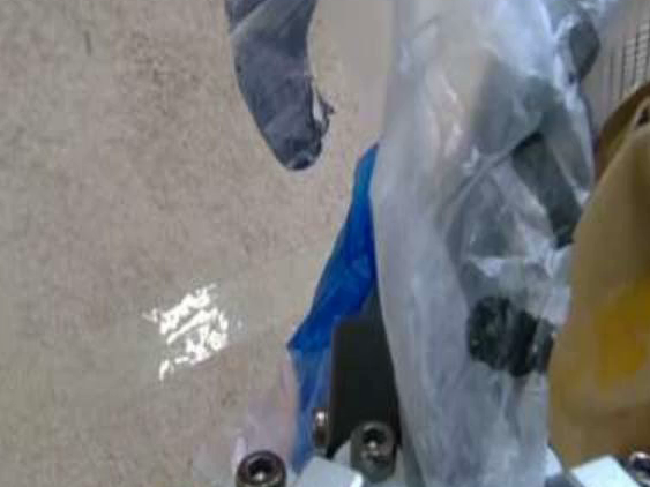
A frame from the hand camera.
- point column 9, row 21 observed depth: 467 mm
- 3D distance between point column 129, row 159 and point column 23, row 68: 92 mm
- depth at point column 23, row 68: 461 mm
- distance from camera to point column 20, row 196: 432 mm
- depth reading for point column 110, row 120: 479 mm
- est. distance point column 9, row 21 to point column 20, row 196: 112 mm
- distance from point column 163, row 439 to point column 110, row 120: 201 mm
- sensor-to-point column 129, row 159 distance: 477 mm
